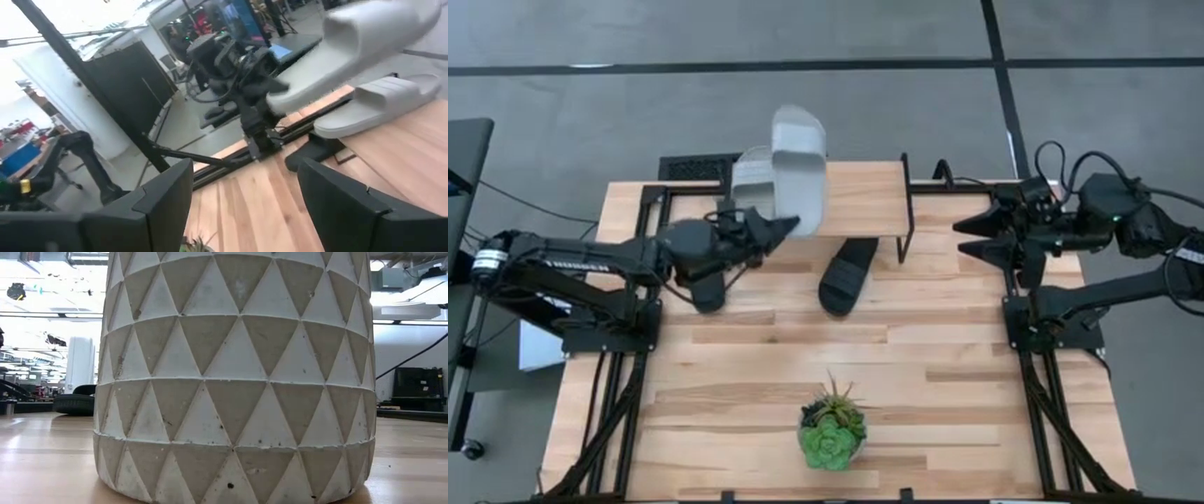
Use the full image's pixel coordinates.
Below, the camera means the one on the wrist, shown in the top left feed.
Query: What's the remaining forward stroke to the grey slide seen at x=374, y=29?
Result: 21.5 cm
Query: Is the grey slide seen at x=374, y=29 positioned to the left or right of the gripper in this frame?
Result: Right
